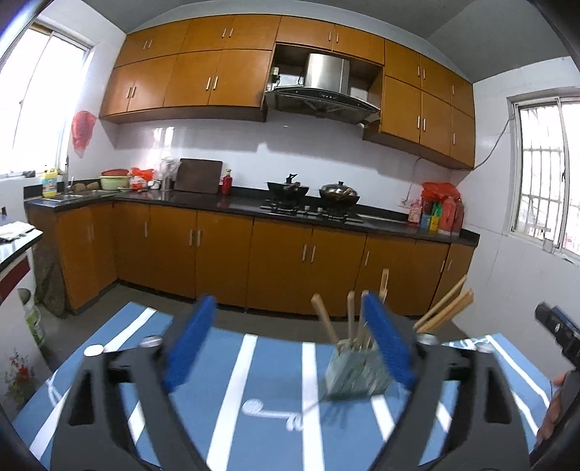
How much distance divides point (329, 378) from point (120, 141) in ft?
8.71

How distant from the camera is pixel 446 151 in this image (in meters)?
1.52

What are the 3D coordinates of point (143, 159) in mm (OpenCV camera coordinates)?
(-1446, -758, 1793)

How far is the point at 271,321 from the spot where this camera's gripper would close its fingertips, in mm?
1530

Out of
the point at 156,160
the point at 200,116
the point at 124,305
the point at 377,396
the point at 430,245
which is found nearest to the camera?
the point at 377,396

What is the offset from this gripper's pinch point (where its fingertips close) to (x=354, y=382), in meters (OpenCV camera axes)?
(0.110, 0.212, 0.175)

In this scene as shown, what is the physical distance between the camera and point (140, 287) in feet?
5.02

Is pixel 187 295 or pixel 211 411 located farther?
pixel 187 295

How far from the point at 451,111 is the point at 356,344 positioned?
2.25 metres

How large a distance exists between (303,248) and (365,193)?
3.013 feet

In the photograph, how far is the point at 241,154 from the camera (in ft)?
6.04

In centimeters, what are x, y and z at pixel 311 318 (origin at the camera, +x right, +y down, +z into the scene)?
(17.3, 64.1, 163.7)

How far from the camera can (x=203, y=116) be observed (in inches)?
65.52

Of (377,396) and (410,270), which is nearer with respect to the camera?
(377,396)

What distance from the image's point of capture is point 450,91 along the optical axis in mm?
1374

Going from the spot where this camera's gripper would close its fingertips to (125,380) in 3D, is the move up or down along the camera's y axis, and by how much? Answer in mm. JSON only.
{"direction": "down", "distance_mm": 25}

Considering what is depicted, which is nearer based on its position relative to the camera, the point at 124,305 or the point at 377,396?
the point at 377,396

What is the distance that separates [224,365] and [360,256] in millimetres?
1285

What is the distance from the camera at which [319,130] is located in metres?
1.82

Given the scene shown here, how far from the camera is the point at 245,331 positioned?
1.36 meters

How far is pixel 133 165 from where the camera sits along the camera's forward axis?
179.8cm

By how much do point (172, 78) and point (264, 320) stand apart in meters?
2.05

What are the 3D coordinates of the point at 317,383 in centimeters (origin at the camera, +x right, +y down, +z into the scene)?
(5.4, 28.3, 35.9)

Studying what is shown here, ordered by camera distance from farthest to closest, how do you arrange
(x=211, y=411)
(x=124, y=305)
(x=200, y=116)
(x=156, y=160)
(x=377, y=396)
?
(x=156, y=160) > (x=200, y=116) > (x=124, y=305) > (x=377, y=396) > (x=211, y=411)

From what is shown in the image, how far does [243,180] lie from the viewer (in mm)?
1888

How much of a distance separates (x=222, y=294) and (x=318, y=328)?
0.74 meters

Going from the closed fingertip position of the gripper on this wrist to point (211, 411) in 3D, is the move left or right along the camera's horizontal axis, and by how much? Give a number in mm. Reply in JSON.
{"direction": "left", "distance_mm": 124}
